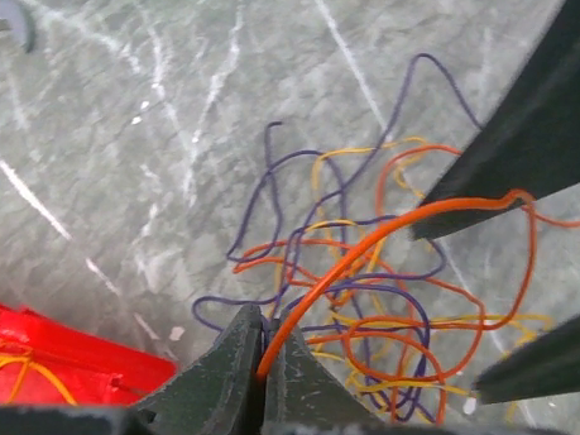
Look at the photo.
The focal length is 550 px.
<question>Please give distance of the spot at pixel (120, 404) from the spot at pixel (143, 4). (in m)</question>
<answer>~0.237 m</answer>
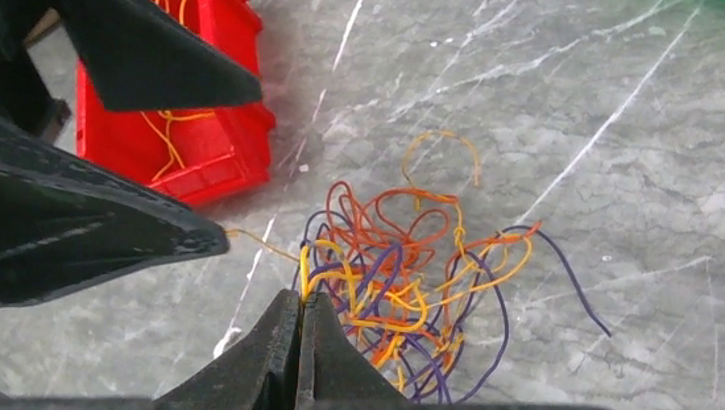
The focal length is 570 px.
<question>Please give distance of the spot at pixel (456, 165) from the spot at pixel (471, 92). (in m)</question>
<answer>~0.049 m</answer>
